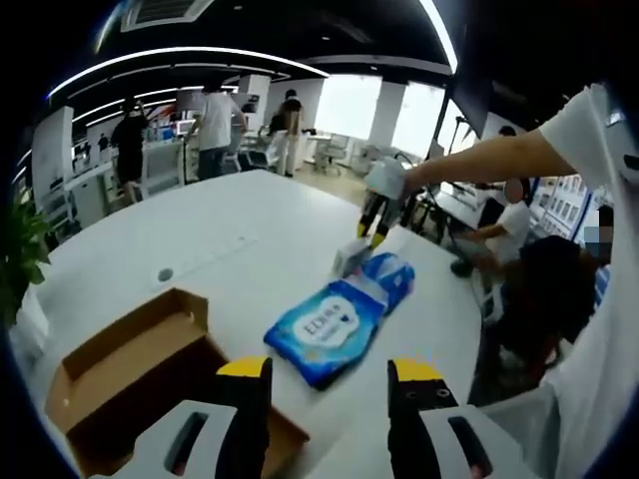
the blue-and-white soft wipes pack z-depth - 12 inches
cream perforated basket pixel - Not visible
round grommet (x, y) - <165, 273>
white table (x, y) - <200, 230>
